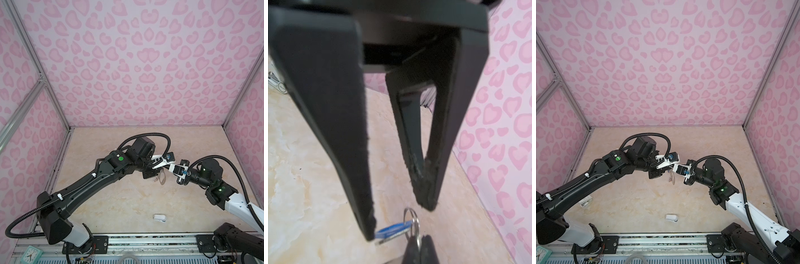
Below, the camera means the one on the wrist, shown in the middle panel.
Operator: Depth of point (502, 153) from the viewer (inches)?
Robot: About 22.8 in
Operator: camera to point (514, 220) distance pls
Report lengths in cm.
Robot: About 51.5 cm
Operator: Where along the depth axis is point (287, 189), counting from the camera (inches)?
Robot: About 13.3 in
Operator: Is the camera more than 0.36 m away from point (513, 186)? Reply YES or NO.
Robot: YES
